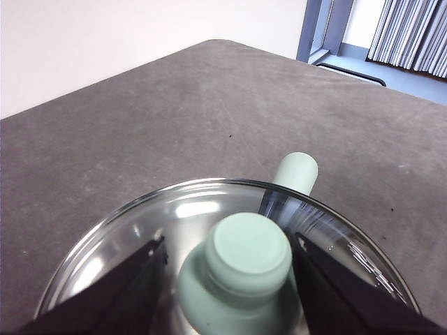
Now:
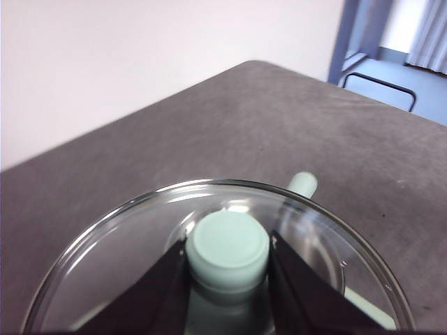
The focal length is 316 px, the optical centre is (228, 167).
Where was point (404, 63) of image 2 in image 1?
[366, 58]
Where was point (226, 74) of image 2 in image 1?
[183, 53]
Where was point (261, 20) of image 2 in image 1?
out of view
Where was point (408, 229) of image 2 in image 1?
[424, 225]
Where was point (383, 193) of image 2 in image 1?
[386, 182]
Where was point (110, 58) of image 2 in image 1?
[20, 19]
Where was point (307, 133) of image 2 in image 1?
[284, 115]
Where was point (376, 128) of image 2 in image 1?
[363, 107]
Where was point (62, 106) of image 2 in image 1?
out of view
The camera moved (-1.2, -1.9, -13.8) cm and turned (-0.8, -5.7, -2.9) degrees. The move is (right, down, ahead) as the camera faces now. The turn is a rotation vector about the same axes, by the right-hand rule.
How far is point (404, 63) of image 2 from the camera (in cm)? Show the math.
In image 1: (366, 58)
Lens distortion: small
With the camera's turn undone = (366, 58) rotated by (0.8, 5.7, 2.9) degrees = (412, 56)
Shift in x = 412 - 404 = 8 px, too small to triangulate
Estimated depth ≈ 306.5 cm
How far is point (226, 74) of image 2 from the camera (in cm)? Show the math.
In image 1: (183, 53)
Lens distortion: small
With the camera's turn undone = (183, 53) rotated by (0.8, 5.7, 2.9) degrees = (220, 48)
Shift in y = 48 - 74 = -26 px
Pixels from centre = 48 - 167 = -119 px
Depth = (focal length * move down - pixels from centre * move ahead) / shift = (316 * (-1.9) - (-119) * (-13.8)) / (-26) = (-600.4 - 1642.2) / (-26) = -2242.6 / (-26) = 86.3 cm
